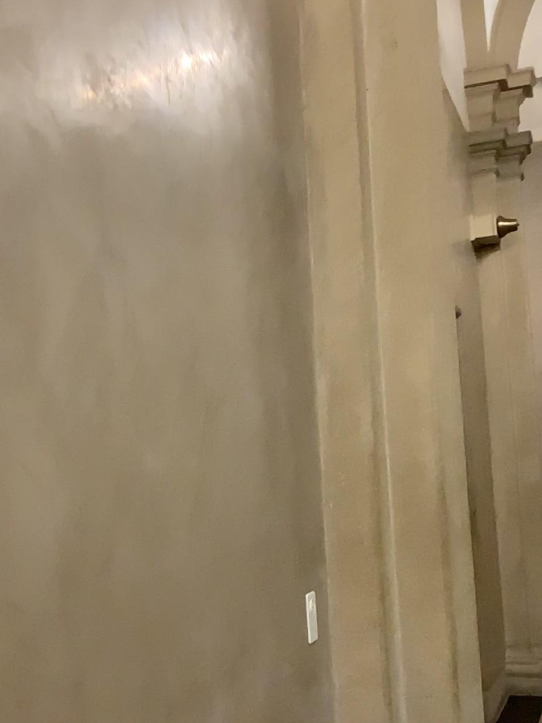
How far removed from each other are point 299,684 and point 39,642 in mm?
1493

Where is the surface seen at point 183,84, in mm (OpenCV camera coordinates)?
(-210, -662, 2388)

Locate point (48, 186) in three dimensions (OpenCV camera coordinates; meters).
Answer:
(-0.39, -0.31, 1.75)

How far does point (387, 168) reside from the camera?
11.1 feet

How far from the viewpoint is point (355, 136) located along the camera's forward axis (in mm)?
3339

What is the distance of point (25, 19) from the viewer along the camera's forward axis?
172cm

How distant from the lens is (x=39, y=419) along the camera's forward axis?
5.41 ft

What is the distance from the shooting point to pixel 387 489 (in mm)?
3255

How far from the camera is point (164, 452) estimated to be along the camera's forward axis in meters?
2.11

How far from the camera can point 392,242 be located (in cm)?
337

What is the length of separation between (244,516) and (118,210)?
2.99 feet

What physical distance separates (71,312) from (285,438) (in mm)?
1271

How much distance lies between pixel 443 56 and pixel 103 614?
2.56 meters

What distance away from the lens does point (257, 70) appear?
2984mm

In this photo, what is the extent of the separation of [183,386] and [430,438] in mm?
1405

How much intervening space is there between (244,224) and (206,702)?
4.12 feet

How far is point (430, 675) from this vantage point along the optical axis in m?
3.33

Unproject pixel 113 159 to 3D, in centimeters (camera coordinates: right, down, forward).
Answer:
(-32, -41, 200)
